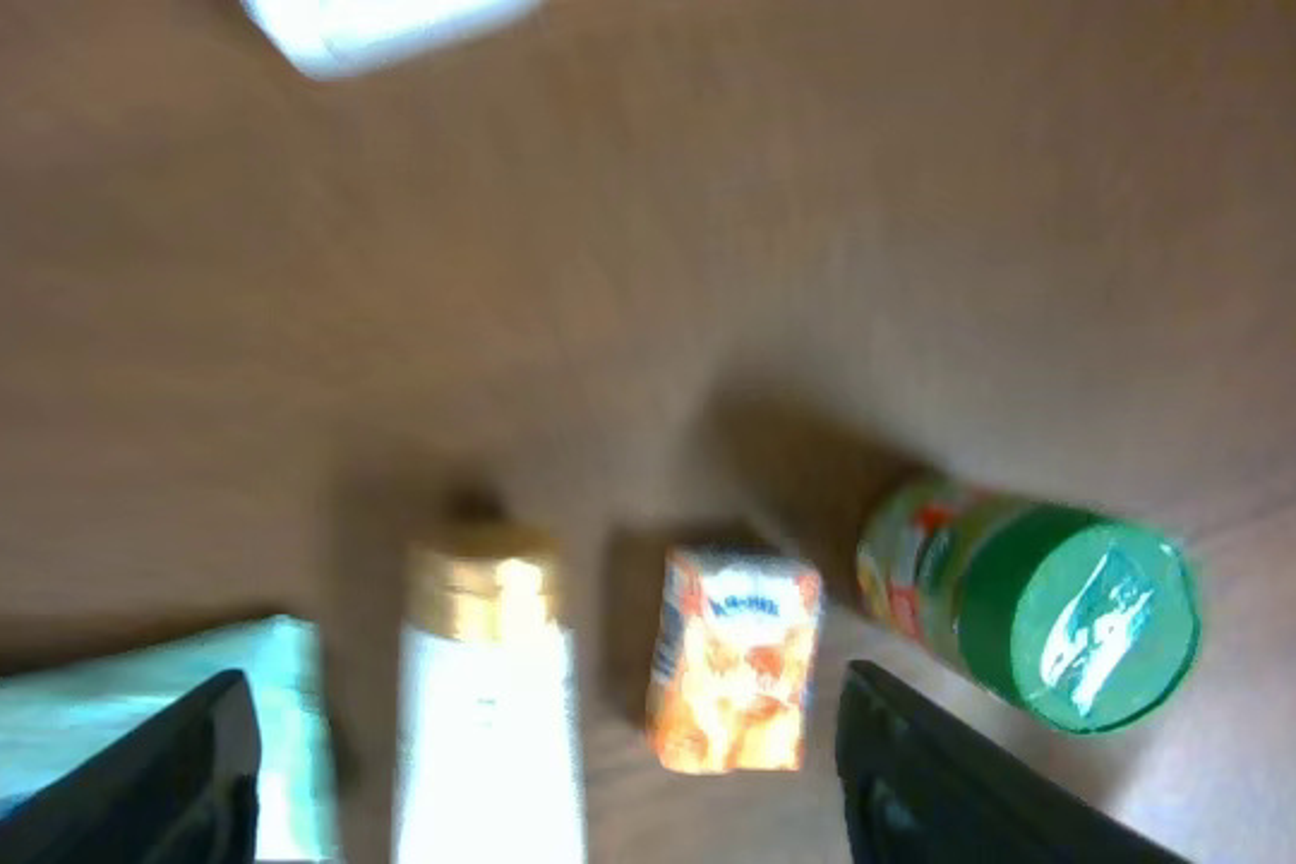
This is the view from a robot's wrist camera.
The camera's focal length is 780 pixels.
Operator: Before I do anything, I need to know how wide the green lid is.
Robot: 7.0 cm
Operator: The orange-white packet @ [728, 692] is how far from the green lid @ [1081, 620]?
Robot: 11.0 cm
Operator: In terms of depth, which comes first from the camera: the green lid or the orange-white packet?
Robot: The green lid
